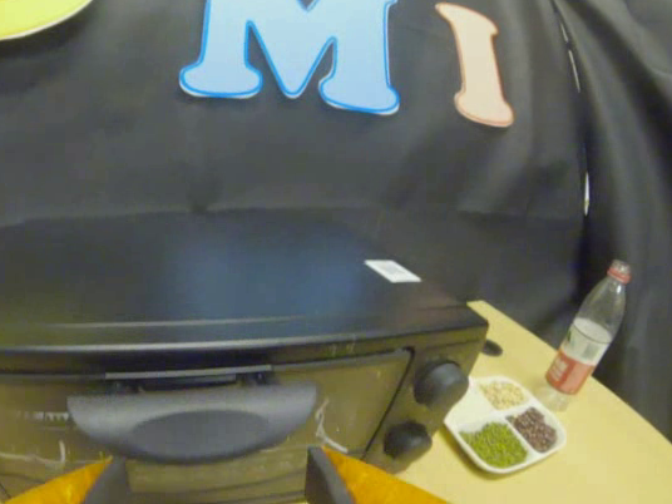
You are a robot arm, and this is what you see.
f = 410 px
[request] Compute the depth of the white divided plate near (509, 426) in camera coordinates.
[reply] 42.1 cm
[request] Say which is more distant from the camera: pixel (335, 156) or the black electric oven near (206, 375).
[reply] pixel (335, 156)
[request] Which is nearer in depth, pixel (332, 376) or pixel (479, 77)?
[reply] pixel (332, 376)
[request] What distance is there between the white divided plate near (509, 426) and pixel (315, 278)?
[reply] 34.8 cm
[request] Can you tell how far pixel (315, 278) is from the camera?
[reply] 28.9 cm
